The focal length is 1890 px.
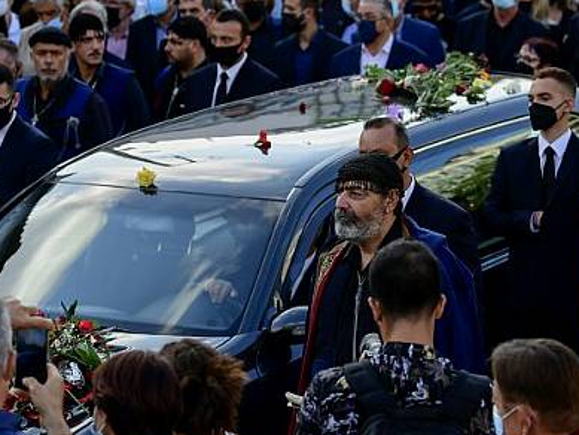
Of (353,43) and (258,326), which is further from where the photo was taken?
(353,43)

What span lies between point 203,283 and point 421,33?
296 inches

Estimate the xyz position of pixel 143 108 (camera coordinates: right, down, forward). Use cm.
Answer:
(-98, -74, 1273)

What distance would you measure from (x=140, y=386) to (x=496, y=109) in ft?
18.7

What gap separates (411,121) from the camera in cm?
981

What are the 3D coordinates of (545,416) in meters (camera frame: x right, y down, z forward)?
(0.65, 0.51, 4.79)

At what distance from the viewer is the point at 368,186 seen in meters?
7.17

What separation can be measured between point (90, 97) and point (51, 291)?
12.7 feet

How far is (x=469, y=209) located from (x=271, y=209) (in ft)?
5.36

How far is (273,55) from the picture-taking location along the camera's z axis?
14567mm

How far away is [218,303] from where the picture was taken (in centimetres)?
794

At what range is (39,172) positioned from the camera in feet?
34.2

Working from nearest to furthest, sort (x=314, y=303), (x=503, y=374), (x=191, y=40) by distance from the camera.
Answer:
(x=503, y=374), (x=314, y=303), (x=191, y=40)

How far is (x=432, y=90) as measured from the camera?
10366 millimetres

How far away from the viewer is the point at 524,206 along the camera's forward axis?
9.55m

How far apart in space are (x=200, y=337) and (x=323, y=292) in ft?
2.62

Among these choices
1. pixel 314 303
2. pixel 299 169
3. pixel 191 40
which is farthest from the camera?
pixel 191 40

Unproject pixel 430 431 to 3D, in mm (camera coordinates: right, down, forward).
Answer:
(408, 617, 5440)

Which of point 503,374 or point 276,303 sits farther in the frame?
point 276,303

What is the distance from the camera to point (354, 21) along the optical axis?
661 inches

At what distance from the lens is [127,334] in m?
7.76

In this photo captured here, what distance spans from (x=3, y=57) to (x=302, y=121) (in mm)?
3355

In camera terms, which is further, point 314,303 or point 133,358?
point 314,303
